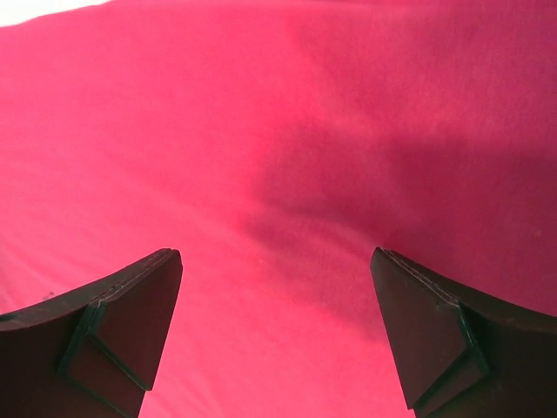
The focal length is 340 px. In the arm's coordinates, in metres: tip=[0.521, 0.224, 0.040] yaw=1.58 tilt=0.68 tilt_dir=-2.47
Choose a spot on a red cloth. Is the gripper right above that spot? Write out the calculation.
Red cloth: pixel (270, 139)
Where the gripper would land: (295, 227)
Gap right in the picture ≈ -0.015 m
Gap up in the picture ≈ 0.043 m
Picture right, in the arm's axes = (cos(yaw), sin(yaw)) = (cos(1.58), sin(1.58)) = (-0.009, 1.000)
Picture up, in the arm's axes = (-sin(yaw), cos(yaw)) = (-1.000, -0.009)
Move = gap right * picture right + gap up * picture up = -0.015 * (-0.009, 1.000) + 0.043 * (-1.000, -0.009) = (-0.043, -0.015) m
Target = tip + move = (0.521, 0.224) + (-0.043, -0.015) = (0.478, 0.209) m
Length of the move = sqrt((-0.043)^2 + (-0.015)^2) = 0.046 m
Lined up (within 0.02 m)? 0.046 >= 0.02, so no
